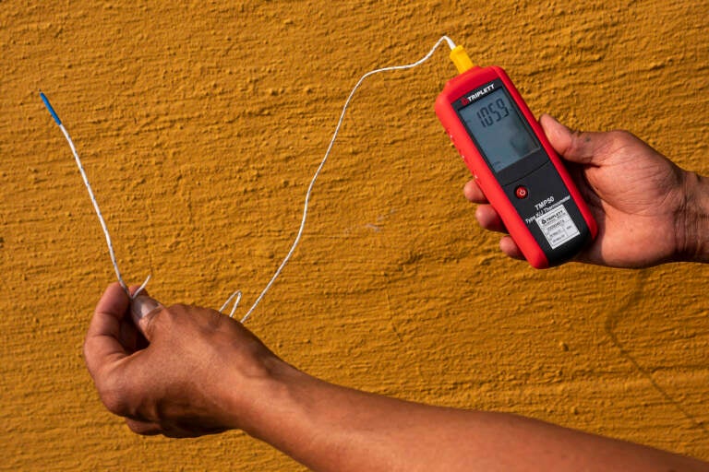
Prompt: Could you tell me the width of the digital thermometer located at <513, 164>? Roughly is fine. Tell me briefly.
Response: About 5cm.

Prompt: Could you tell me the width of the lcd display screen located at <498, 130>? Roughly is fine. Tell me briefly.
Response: About 3cm.

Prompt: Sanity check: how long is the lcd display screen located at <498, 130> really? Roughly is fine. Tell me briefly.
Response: Roughly 5cm.

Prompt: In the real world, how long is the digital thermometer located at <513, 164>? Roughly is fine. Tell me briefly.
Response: Probably 15cm.

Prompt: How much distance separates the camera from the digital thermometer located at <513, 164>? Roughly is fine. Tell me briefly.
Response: 63cm.

